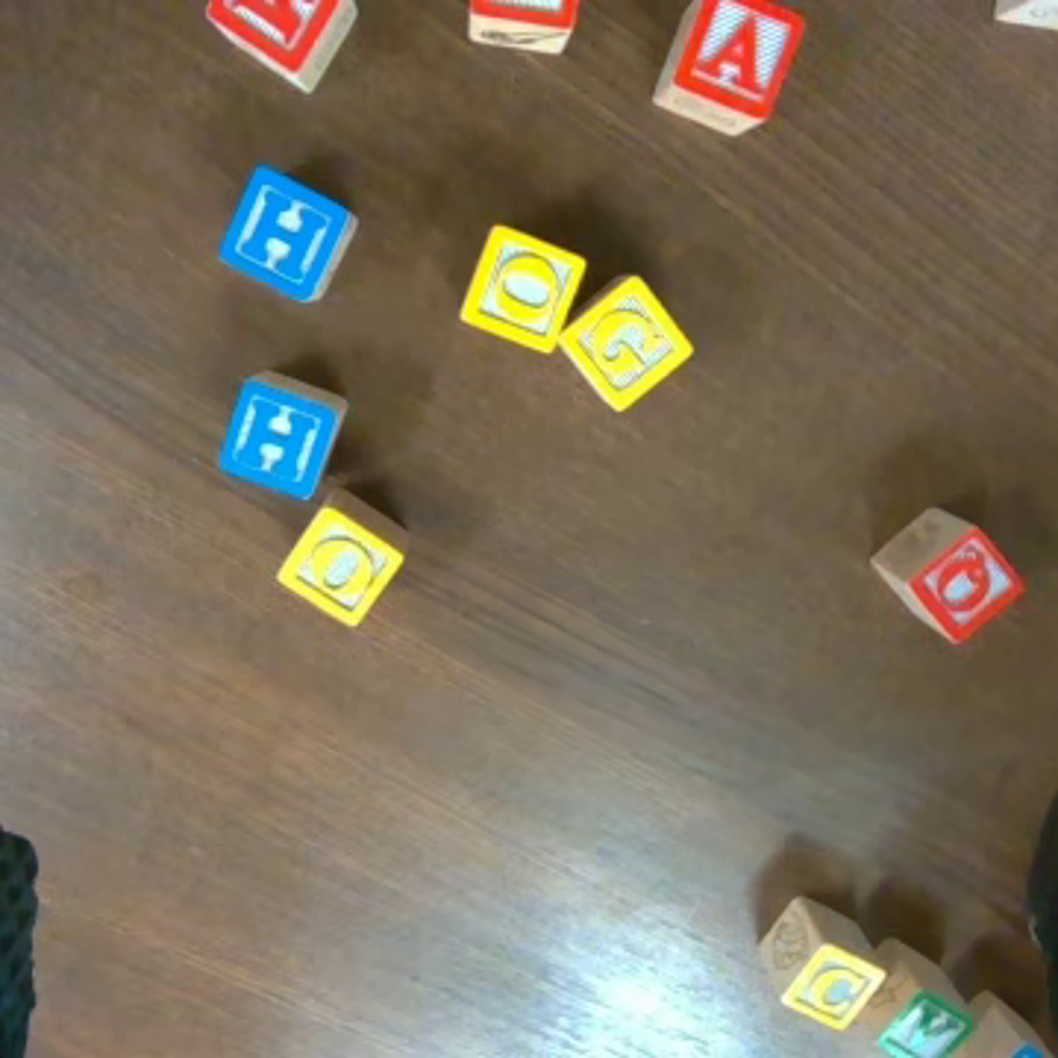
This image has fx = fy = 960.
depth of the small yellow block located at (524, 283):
0.287 m
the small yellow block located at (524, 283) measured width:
0.030 m
